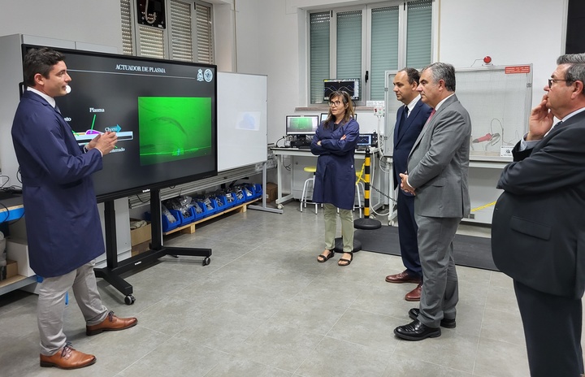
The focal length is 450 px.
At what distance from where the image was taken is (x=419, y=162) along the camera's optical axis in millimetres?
2559

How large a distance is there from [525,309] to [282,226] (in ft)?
12.3

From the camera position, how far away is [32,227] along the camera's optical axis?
2.33 m

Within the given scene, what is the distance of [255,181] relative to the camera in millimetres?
6805

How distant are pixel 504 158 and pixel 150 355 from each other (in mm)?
4006

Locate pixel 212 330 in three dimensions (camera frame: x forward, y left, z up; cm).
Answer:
(286, 51, -90)

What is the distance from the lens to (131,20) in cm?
500

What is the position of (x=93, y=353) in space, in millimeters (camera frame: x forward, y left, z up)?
(2613, 1152, -954)

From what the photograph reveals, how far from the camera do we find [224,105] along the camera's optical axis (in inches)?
202

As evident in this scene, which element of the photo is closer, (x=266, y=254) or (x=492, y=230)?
(x=492, y=230)

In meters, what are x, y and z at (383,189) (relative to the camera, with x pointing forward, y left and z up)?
(6.16, -1.24, -0.02)

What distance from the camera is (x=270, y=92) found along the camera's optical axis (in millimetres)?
6855

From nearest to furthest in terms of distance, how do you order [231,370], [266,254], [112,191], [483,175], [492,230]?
1. [492,230]
2. [231,370]
3. [112,191]
4. [266,254]
5. [483,175]

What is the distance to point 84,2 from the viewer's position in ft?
13.7

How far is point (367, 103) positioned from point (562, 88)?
4.45 metres

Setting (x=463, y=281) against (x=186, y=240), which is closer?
(x=463, y=281)

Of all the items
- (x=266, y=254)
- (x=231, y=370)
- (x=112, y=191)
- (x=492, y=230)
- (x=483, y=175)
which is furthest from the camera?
(x=483, y=175)

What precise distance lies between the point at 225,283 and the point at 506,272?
2.36 metres

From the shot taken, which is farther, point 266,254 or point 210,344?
point 266,254

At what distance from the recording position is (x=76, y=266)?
2389mm

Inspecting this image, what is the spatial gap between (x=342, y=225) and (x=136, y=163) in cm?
187

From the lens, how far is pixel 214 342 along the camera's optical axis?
8.89 ft

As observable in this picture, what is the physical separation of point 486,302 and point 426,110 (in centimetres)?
145
